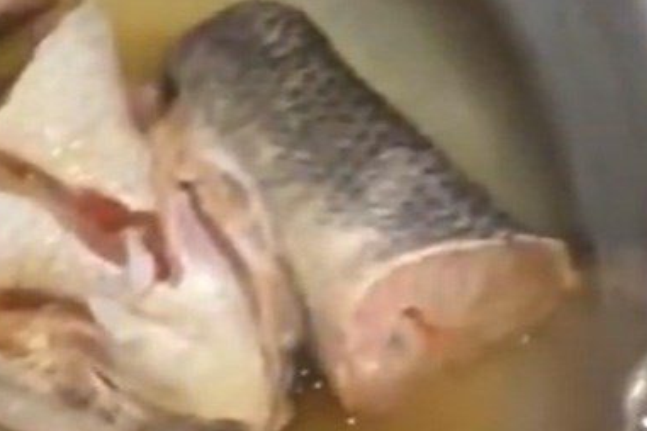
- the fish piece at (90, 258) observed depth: 0.62 meters
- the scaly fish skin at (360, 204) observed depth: 0.62 meters
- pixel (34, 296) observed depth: 0.62 meters
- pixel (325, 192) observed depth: 0.62 meters
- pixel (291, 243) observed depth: 0.63 meters
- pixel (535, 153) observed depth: 0.66 meters
